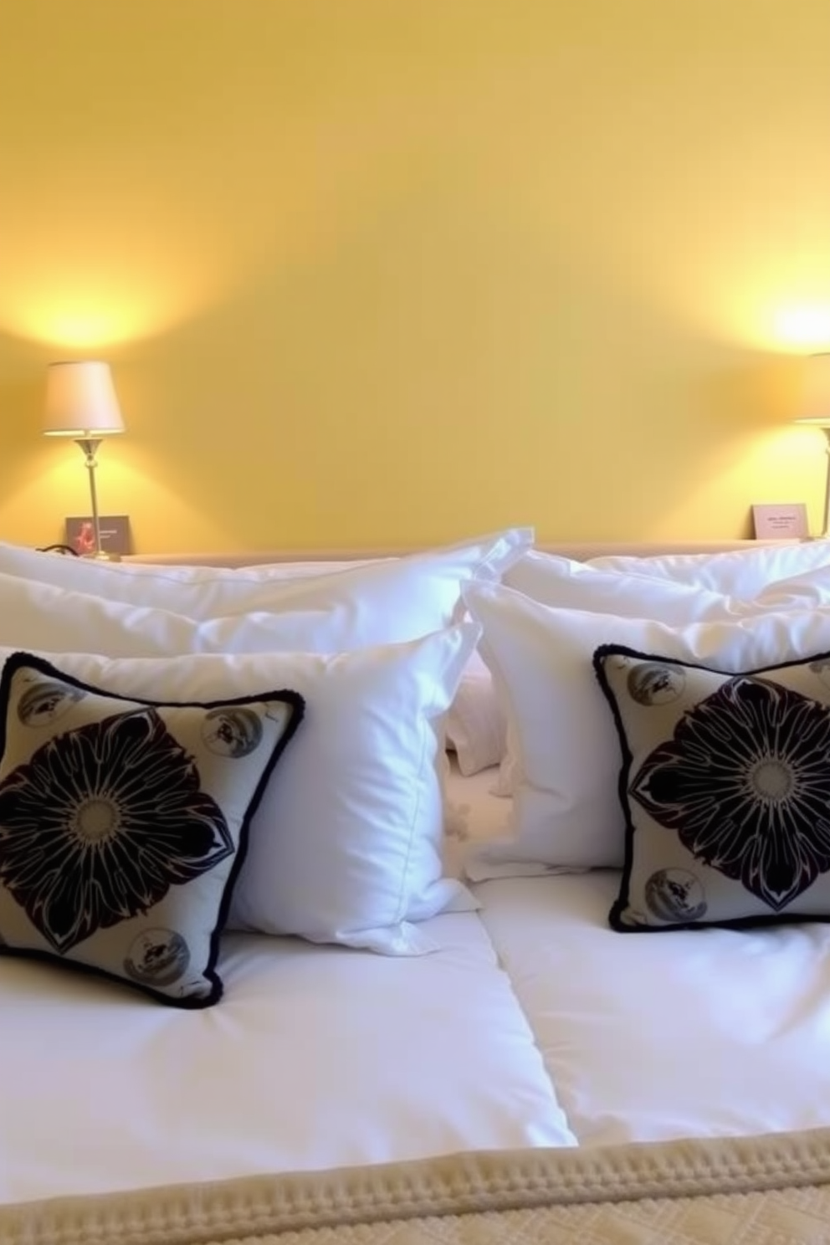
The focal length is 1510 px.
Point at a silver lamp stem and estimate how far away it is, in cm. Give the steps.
Position in the image: (89, 468)
Endpoints: (89, 438), (96, 555)
Size in pixels = sqrt((96 - 89)^2 + (555 - 438)^2) = 117 px
Actual size: about 27.4 cm
Depth = focal length * actual size / size in pixels = 1510 * 27.4 / 117 = 353.6 cm
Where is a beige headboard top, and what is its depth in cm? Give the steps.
Position in the image: (362, 555)
Endpoints: (133, 561), (755, 540)
Size in pixels = sqrt((755 - 133)^2 + (561 - 540)^2) = 622 px
Actual size: about 144.7 cm
Depth = focal length * actual size / size in pixels = 1510 * 144.7 / 622 = 351.3 cm
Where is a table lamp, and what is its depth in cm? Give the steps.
Position in the image: (84, 418)
Endpoints: (76, 364), (104, 558)
Size in pixels = sqrt((104 - 76)^2 + (558 - 364)^2) = 196 px
Actual size: about 43.8 cm
Depth = focal length * actual size / size in pixels = 1510 * 43.8 / 196 = 337.4 cm
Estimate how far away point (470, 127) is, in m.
3.453
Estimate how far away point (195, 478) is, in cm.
357.4
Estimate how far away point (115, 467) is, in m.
3.587
